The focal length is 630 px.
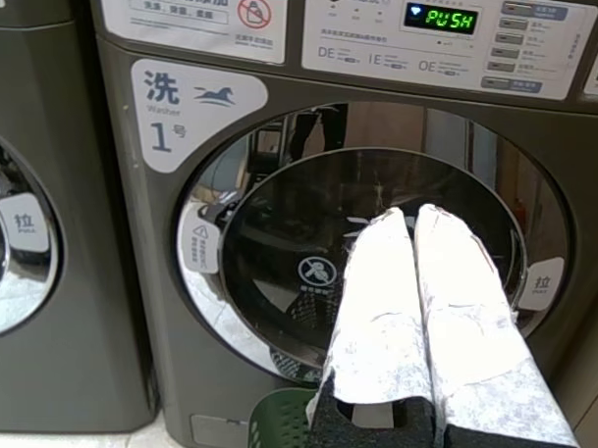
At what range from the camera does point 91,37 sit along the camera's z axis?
29.85 inches

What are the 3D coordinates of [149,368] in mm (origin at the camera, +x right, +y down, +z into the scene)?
(-278, 272, 1211)

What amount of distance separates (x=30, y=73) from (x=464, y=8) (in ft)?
1.573

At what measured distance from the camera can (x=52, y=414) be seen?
4.003 feet

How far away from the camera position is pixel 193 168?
2.571ft

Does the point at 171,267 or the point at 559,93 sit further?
the point at 171,267

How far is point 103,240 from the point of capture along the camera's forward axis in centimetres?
94.3

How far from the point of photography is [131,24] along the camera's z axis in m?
0.671

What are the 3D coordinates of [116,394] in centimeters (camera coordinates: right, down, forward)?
(-33.2, 31.4, 118.4)

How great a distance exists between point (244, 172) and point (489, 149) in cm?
29.0

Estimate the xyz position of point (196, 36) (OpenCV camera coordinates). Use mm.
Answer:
(-102, -190, 667)

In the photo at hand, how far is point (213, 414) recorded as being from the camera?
1154 mm

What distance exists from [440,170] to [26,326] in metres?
0.707

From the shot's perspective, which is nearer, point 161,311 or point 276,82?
point 276,82

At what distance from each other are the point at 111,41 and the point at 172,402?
0.693m

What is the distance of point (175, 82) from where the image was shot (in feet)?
2.322

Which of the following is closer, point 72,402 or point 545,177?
point 545,177

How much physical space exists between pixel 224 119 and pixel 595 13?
0.401 meters

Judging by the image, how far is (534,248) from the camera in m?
0.830

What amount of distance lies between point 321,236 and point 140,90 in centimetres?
28.7

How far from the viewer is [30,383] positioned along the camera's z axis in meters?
1.152
